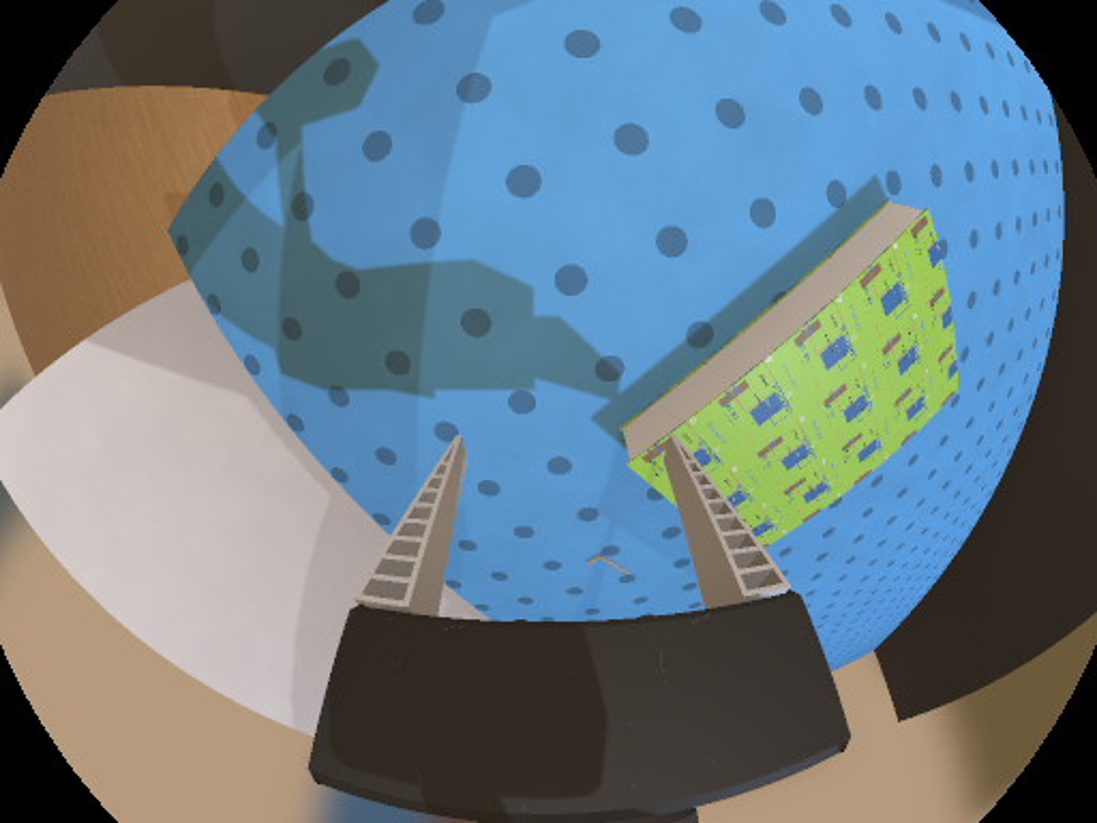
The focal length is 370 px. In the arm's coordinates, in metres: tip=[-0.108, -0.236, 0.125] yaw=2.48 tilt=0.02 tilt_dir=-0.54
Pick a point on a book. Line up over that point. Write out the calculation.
Book: pixel (815, 380)
Spot straight below the gripper: (565, 401)
Error right in the image: about 0.138 m
Error up in the image: about 0.038 m
Image right, in the arm's axes = (cos(yaw), sin(yaw)) = (cos(2.48), sin(2.48)) = (-0.789, 0.614)
Image up, in the arm's axes = (-sin(yaw), cos(yaw)) = (-0.614, -0.789)
Move = error right * image right + error up * image up = 0.138 * (-0.789, 0.614) + 0.038 * (-0.614, -0.789) = (-0.132, 0.055) m
New position = tip + move = (-0.108, -0.236) + (-0.132, 0.055) = (-0.240, -0.181) m
Length of the move = sqrt((-0.132)^2 + 0.055^2) = 0.143 m
Already lined up (within 0.02 m)? 0.143 >= 0.02, so no
